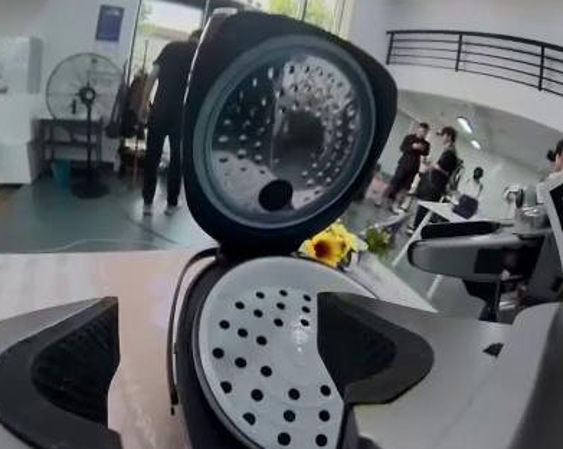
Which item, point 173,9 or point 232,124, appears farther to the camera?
point 173,9

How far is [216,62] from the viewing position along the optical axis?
0.449 ft

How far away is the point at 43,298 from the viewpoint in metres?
0.251

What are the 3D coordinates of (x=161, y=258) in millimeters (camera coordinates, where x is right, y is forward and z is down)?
(-276, 466, 88)

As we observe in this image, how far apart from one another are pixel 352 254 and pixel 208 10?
11.507ft

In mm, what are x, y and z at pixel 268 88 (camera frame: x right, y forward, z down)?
(-7, 180, -125)

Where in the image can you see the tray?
(277, 364)

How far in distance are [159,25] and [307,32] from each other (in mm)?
3261

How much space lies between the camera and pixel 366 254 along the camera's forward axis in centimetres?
69.1

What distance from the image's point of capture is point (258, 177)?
24.2 centimetres

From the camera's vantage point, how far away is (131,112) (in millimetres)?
1860

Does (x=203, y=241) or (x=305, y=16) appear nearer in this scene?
(x=203, y=241)

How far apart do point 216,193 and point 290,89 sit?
0.428ft

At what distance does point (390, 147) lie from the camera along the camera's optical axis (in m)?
5.596

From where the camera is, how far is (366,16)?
127.75 inches

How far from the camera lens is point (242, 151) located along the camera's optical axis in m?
0.211

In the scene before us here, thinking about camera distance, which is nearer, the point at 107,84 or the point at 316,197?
the point at 316,197

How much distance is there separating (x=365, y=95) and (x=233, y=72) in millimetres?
159
